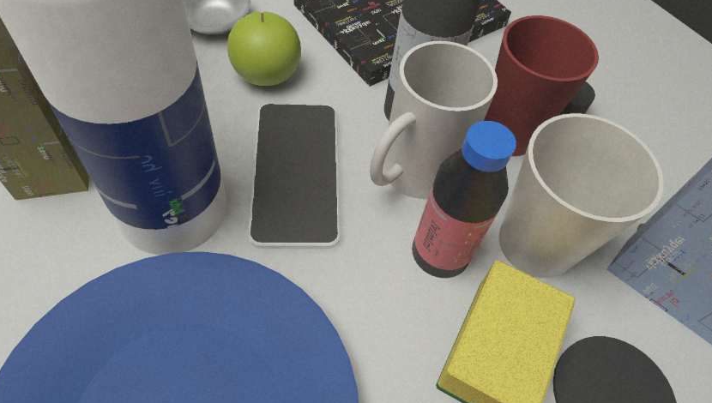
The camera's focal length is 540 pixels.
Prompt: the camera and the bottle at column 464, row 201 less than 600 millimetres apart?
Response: yep

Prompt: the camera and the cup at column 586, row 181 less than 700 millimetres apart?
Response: yep

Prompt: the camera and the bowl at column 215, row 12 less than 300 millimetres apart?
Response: nope

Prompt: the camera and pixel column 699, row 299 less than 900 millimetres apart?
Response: yep

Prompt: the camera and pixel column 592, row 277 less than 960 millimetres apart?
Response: yep

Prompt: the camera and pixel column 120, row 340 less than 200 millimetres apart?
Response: nope

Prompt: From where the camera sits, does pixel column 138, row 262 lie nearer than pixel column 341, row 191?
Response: yep

